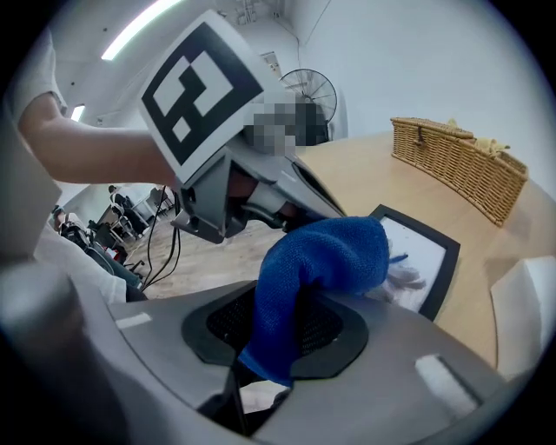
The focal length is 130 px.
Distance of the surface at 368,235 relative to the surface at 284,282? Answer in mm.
Looks like 63 mm.
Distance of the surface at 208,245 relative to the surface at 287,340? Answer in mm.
Looks like 1706 mm.
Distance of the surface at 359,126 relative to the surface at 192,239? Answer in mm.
Looks like 2705 mm.
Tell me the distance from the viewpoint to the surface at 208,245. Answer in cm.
Its depth is about 151.3 cm.
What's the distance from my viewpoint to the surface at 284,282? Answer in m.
About 0.074 m.
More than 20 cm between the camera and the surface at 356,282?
no
